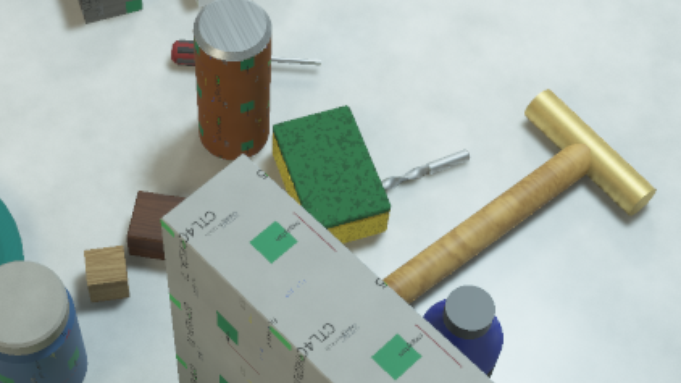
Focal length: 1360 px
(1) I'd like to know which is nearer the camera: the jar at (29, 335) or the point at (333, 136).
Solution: The jar at (29, 335)
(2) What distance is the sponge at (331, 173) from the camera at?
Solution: 38.1 in
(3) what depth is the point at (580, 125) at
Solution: 39.9 in
